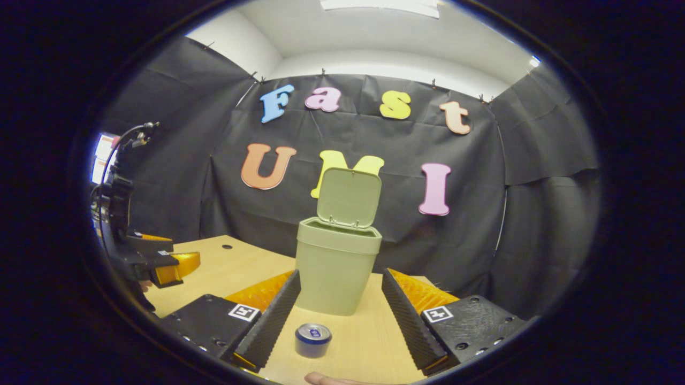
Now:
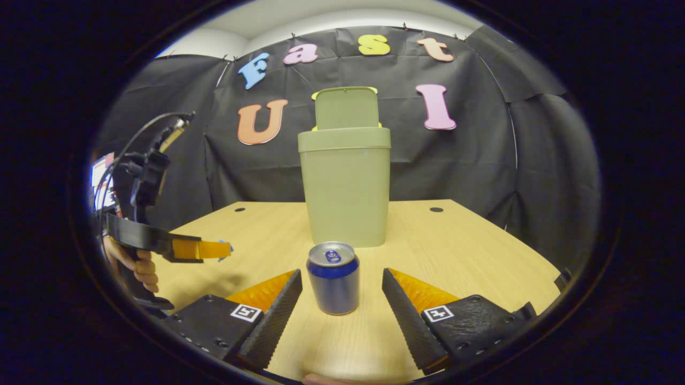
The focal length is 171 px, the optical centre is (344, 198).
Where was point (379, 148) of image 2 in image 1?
[367, 255]
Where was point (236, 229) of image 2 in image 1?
[221, 272]
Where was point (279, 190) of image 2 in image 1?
[267, 239]
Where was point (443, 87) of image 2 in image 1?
[448, 168]
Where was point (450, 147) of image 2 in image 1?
[438, 231]
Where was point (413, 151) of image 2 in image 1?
[401, 232]
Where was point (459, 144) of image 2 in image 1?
[447, 229]
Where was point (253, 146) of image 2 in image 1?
[252, 189]
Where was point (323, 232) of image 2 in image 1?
[301, 304]
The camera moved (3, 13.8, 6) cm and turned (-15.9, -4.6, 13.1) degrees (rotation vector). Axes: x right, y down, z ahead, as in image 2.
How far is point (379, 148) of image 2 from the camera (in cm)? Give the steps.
In image 1: (367, 255)
Lens distortion: too large to triangulate
Depth by eye ~ 32.4 cm
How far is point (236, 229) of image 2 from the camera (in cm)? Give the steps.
In image 1: (221, 272)
Lens distortion: too large to triangulate
Depth by eye ~ 49.1 cm
